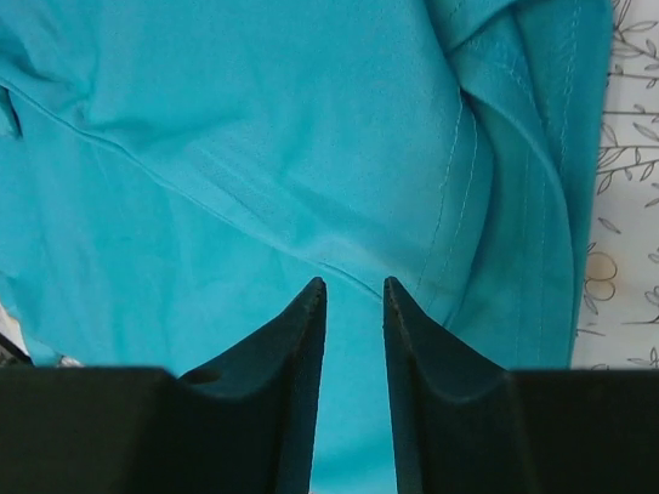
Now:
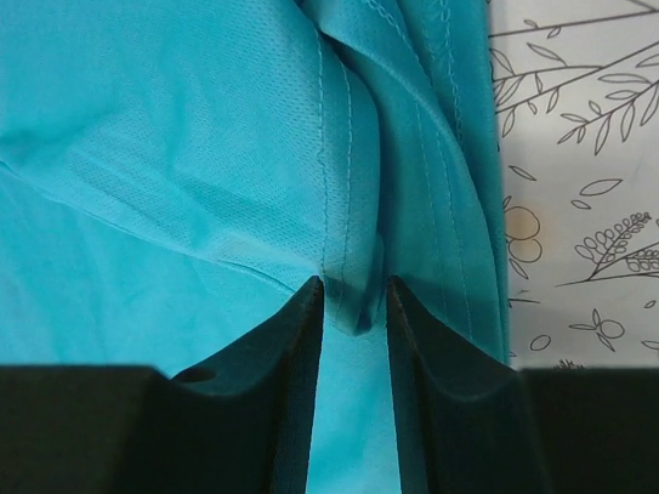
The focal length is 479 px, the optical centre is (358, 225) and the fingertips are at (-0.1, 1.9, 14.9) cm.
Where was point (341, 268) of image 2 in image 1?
[437, 284]
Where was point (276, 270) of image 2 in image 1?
[368, 276]
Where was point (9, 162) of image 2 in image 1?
[127, 146]
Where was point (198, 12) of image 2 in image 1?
[353, 54]
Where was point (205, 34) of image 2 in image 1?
[355, 72]
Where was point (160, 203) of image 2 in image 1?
[267, 203]
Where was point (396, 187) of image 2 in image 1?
[494, 221]
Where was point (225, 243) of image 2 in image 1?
[327, 246]
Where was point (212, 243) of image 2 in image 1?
[315, 245]
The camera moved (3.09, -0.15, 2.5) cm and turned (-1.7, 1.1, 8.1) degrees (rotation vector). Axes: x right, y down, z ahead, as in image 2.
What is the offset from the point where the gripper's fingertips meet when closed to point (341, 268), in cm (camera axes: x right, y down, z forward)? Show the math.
Same point in image 1: (437, 284)
Lens distortion: small
Corrected for the turn = (437, 284) rotated by (1.7, -1.1, -8.1) degrees = (434, 259)
Shift in x = 434 - 341 = 93 px
Pixels from centre = 434 - 358 = 76 px
Depth = (focal length * move right - pixels from centre * move ahead) / shift = (479 * 3.09 - 76 * 2.5) / 93 = (1480.11 - 190) / 93 = 1290.11 / 93 = 13.9 cm
Right of the camera = (x - centre x) * depth / focal length = (341 - 358) * 13.9 / 479 = -0.5 cm
Down from the camera = (y - centre y) * depth / focal length = (268 - 225) * 13.9 / 479 = 1.2 cm
From the fingertips = (right, down, depth) - fingertips = (-0.5, 1.2, 13.9) - (-0.1, 1.9, 14.9) = (-0.4, -0.7, -1.0) cm
Between the fingers? maybe
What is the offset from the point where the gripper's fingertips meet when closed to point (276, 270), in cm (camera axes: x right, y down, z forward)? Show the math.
Same point in image 1: (368, 276)
Lens distortion: small
Corrected for the turn = (368, 276) rotated by (1.7, -1.1, -8.1) degrees = (365, 260)
Shift in x = 365 - 276 = 89 px
Pixels from centre = 365 - 358 = 7 px
Depth = (focal length * move right - pixels from centre * move ahead) / shift = (479 * 3.09 - 7 * 2.5) / 89 = (1480.11 - 17.5) / 89 = 1462.61 / 89 = 16.4 cm
Right of the camera = (x - centre x) * depth / focal length = (276 - 358) * 16.4 / 479 = -2.8 cm
Down from the camera = (y - centre y) * depth / focal length = (270 - 225) * 16.4 / 479 = 1.5 cm
From the fingertips = (right, down, depth) - fingertips = (-2.8, 1.5, 16.4) - (-0.1, 1.9, 14.9) = (-2.7, -0.4, 1.5) cm
Between the fingers? maybe
